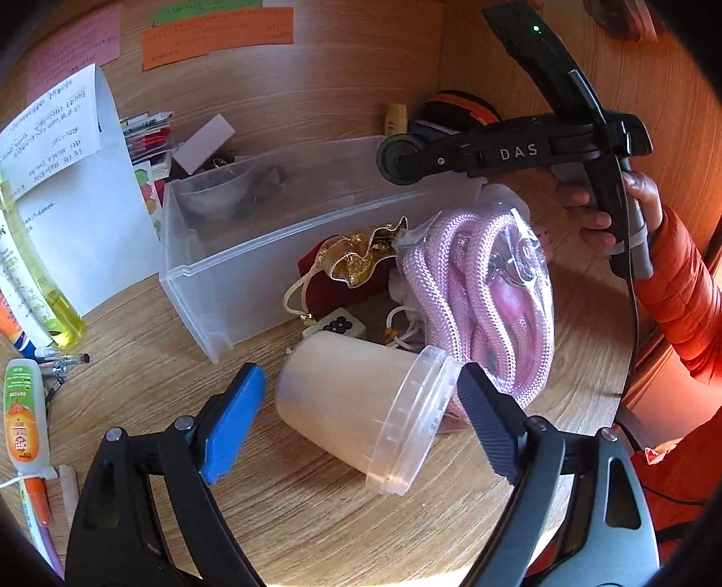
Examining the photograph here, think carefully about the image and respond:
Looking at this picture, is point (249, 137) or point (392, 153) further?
point (249, 137)

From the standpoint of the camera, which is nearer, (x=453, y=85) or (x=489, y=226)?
(x=489, y=226)

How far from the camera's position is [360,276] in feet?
0.462

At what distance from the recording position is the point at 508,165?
0.118 metres

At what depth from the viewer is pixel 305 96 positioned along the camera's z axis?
332 mm

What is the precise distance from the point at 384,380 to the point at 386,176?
152 mm

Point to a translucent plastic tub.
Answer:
(357, 407)

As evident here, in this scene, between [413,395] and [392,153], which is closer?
[413,395]

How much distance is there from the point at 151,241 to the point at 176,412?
6.58 inches

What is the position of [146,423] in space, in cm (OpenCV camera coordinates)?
(-13.9, 8.5, 12.4)

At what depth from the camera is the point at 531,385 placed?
4.72 inches

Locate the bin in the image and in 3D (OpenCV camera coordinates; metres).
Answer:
(253, 271), at (-0.058, -0.011, 0.141)

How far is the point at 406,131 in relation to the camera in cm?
41.7

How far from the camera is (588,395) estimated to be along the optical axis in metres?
0.142

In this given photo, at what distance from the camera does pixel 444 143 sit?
0.504ft

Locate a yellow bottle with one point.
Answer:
(41, 289)

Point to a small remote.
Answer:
(339, 323)

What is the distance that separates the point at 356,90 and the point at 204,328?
430 millimetres

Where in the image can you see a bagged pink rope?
[479,307]

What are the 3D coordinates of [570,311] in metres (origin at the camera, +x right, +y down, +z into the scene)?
(0.192, 0.018, 0.201)

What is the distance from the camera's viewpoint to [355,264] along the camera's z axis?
5.48 inches

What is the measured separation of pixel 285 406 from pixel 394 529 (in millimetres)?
83
